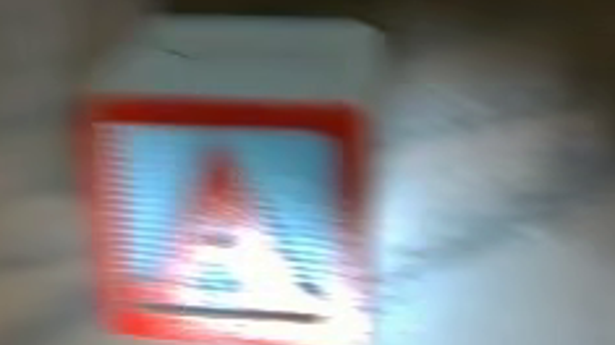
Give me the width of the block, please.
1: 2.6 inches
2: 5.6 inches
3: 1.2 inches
3
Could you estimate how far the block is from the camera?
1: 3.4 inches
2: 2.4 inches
1
